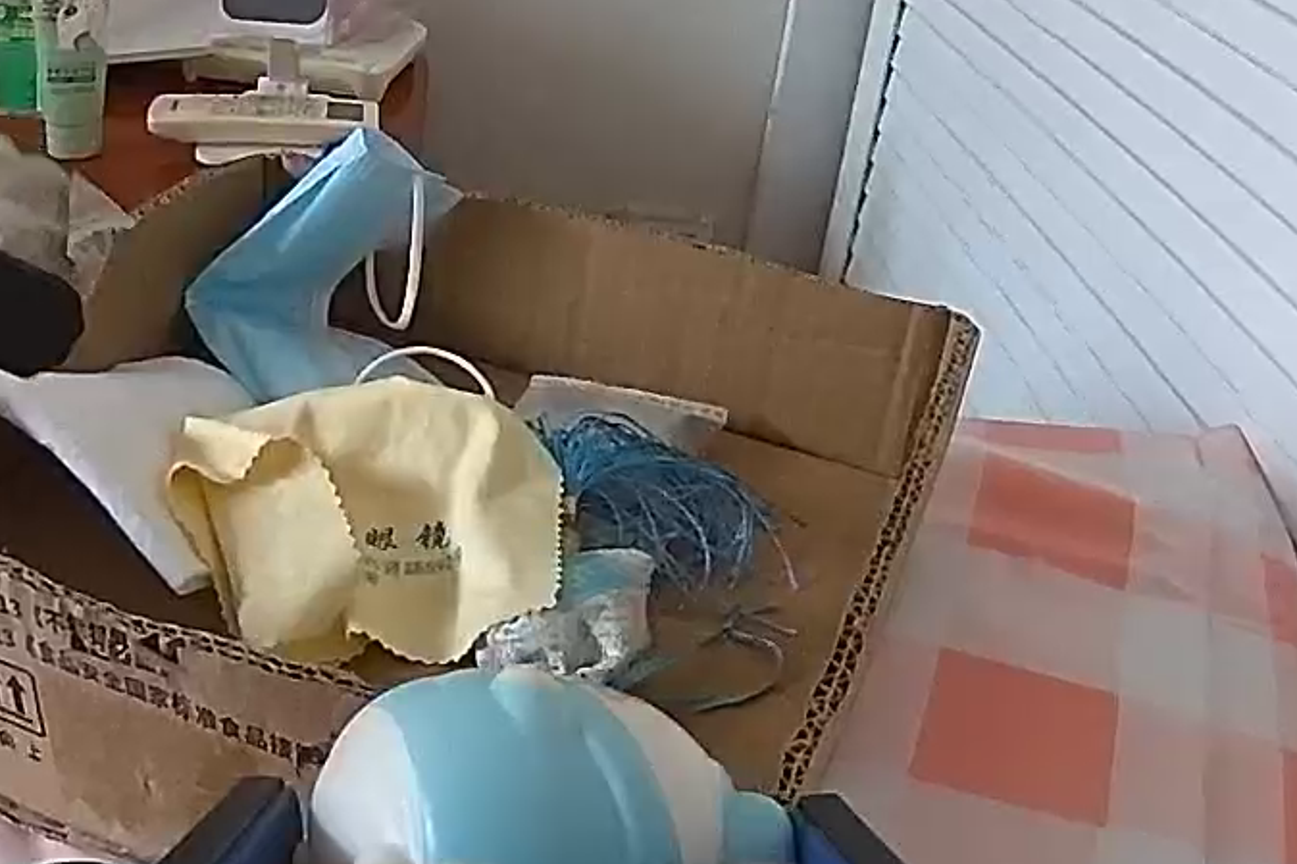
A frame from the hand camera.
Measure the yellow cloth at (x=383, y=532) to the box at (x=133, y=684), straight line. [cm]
11.3
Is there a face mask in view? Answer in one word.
Yes
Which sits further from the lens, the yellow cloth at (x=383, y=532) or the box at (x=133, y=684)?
yellow cloth
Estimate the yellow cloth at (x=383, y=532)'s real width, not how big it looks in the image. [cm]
9.6
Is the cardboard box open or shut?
Open
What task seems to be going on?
The gripper seems to be moving a blue and white object into or out of a cardboard box.
